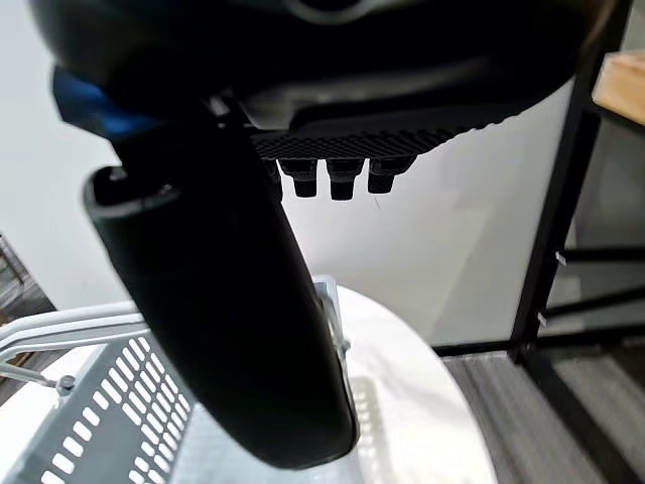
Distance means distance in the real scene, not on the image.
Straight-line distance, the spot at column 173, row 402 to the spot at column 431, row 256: 23.3 in.
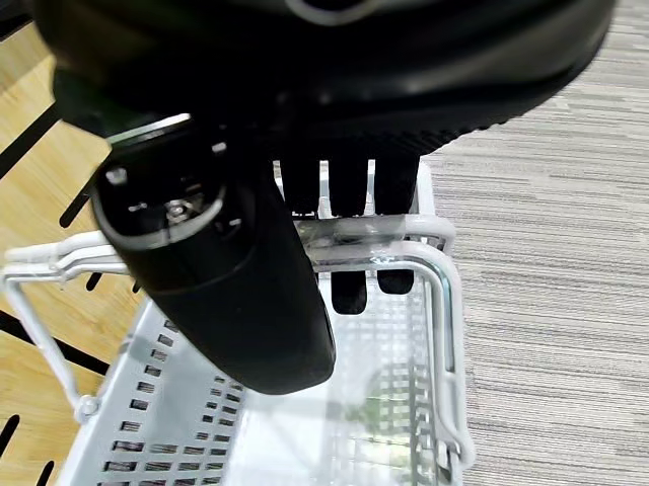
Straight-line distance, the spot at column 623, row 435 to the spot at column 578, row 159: 30.3 in.
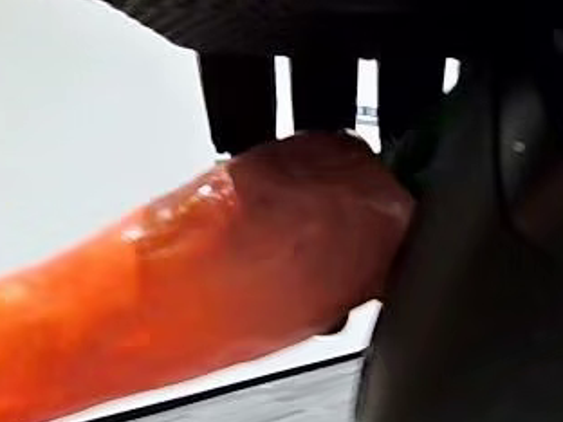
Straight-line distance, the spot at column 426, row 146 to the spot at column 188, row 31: 1.6 in.
